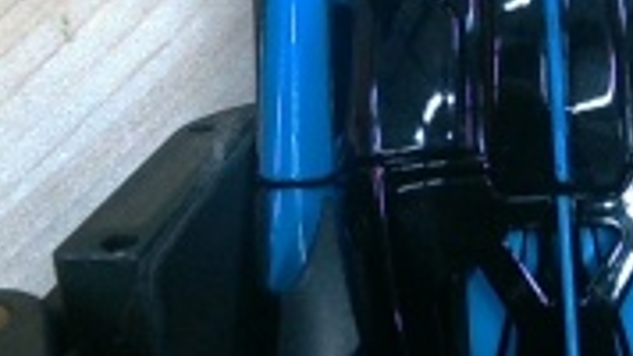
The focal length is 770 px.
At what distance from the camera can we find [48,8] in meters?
0.121

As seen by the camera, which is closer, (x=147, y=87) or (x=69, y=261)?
(x=69, y=261)

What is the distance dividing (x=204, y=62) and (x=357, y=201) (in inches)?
1.95

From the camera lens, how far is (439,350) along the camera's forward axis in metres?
0.069

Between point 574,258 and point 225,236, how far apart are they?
0.113ft

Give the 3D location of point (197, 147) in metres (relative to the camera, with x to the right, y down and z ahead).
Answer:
(-0.012, -0.003, 0.086)

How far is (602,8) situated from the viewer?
0.222 feet

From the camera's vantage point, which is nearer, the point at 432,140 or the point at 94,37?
the point at 432,140

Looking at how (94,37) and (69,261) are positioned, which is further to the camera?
(94,37)

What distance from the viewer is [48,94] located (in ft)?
0.390

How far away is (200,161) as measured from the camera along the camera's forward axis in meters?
0.082

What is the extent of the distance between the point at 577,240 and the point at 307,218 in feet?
0.087

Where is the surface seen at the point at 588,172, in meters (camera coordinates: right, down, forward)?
(0.024, 0.000, 0.066)

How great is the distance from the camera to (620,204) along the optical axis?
0.216 ft

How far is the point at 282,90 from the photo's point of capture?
0.263 feet

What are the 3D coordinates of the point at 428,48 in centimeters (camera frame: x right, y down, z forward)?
(1.1, -1.2, 7.2)

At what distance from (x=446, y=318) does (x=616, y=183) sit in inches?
0.77

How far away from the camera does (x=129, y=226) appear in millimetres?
72

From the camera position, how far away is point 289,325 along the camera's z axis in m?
0.076

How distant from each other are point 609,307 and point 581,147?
0.014 m
